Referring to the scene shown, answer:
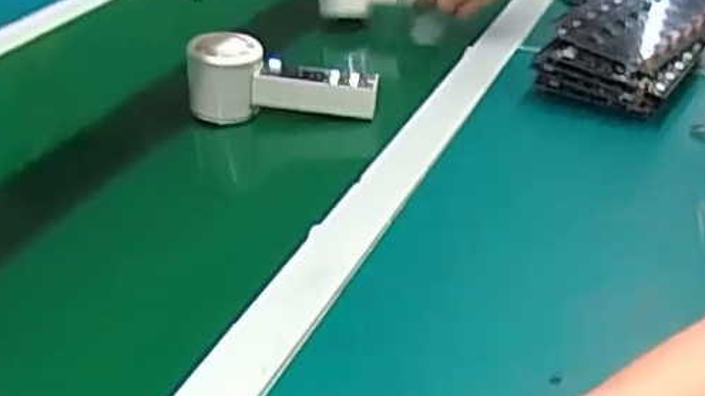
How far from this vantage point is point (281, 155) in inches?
28.59

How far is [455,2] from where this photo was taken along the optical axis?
2.660ft

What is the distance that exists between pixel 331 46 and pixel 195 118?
216 millimetres

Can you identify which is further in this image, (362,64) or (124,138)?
(362,64)

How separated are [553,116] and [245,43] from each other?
0.249 meters

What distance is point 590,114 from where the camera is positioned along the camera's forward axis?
697mm

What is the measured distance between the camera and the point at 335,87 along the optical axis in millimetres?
710

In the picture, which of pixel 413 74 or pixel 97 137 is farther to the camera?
pixel 413 74

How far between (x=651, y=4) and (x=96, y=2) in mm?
590

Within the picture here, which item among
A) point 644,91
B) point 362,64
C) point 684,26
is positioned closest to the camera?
point 644,91

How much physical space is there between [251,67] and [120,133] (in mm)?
116

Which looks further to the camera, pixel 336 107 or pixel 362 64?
pixel 362 64

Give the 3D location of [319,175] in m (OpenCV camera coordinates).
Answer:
(-0.026, -0.018, 0.731)

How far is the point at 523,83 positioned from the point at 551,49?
0.038m

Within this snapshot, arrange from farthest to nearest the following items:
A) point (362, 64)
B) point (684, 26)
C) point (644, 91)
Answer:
point (362, 64)
point (684, 26)
point (644, 91)

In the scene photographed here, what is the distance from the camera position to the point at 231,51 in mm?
697

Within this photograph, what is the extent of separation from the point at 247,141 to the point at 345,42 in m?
0.212

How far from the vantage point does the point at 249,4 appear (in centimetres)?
105.2

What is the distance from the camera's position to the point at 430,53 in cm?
93.2

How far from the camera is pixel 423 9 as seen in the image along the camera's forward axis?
869 millimetres

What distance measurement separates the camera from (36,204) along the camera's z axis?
26.94 inches

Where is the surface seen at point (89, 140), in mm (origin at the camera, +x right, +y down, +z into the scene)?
(-203, -45, 707)

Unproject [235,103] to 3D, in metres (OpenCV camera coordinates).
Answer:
(-0.093, -0.076, 0.721)
